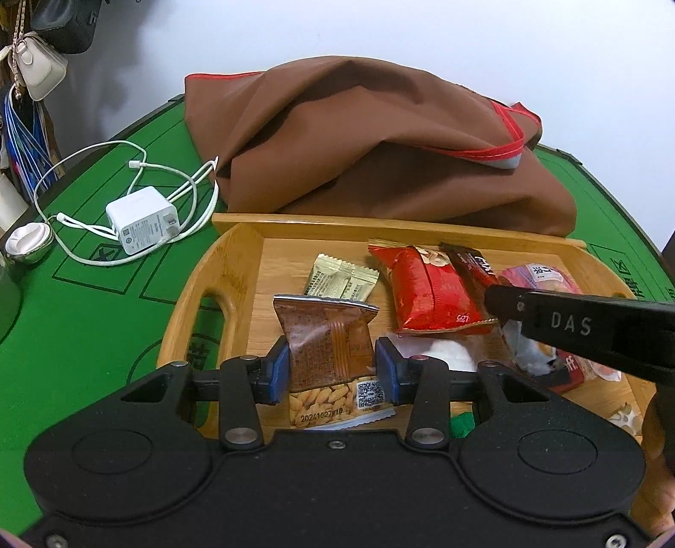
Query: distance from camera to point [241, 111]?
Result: ~10.3in.
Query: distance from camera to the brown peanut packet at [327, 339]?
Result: ~5.8in.
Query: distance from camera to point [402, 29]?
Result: ~19.4in.
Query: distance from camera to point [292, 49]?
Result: ~21.2in.
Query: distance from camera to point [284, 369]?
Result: ~4.9in.
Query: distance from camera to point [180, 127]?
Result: ~17.6in.
